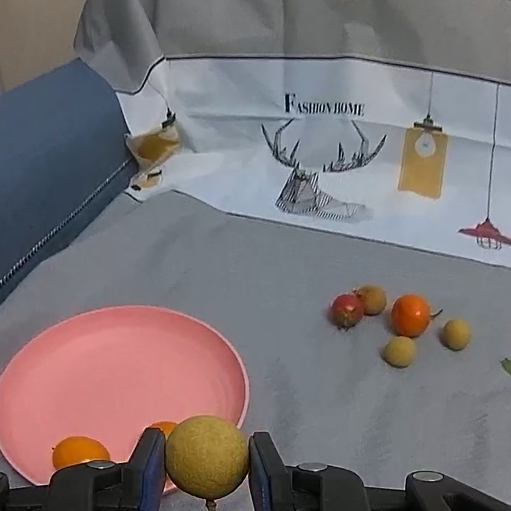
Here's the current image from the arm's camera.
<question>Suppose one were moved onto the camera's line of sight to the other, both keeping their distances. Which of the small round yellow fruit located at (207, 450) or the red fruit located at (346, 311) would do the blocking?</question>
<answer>the small round yellow fruit</answer>
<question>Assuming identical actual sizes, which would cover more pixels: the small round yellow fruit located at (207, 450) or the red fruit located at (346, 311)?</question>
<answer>the small round yellow fruit</answer>
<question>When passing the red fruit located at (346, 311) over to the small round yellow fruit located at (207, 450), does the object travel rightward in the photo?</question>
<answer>no</answer>
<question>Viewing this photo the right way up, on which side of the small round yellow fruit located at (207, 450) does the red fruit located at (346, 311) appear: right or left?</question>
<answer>right</answer>
